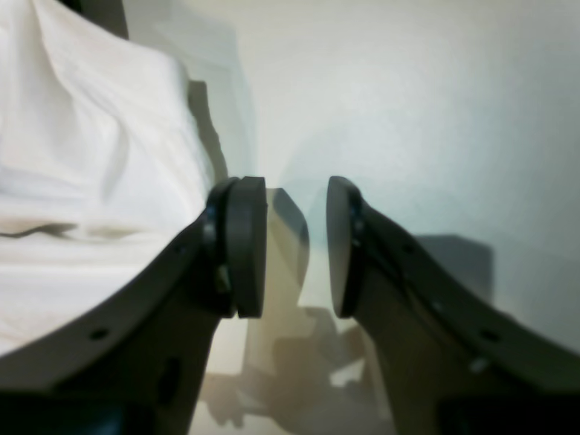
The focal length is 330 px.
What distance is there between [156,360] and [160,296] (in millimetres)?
12

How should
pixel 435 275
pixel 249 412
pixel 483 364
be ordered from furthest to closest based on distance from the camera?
pixel 249 412, pixel 435 275, pixel 483 364

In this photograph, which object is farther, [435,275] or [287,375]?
[287,375]

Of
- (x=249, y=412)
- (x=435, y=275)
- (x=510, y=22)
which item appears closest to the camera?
(x=435, y=275)

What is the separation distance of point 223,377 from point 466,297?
0.438 ft

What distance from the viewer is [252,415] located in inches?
6.27

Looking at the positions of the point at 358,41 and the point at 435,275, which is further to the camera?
the point at 358,41

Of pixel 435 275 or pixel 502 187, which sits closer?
pixel 435 275

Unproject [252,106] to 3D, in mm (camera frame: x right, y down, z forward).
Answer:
(-16, -48, 144)

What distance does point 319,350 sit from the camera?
0.482ft

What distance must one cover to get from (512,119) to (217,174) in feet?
0.393

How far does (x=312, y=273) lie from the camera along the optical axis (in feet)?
0.475

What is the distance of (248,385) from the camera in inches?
6.26

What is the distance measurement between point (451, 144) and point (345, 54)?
0.180 feet

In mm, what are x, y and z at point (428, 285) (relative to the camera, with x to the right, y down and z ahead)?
(29, 14, 68)

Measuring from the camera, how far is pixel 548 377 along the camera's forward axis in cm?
4.4

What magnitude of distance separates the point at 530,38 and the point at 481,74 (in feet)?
0.064

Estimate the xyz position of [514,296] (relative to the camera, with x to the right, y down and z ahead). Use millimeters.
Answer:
(85, 30, 120)

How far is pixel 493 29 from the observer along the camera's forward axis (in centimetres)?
11.5

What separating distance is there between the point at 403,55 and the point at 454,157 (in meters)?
0.044

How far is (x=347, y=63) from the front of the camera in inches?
5.17

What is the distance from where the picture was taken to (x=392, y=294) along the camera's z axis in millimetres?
75

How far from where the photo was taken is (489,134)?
0.388ft
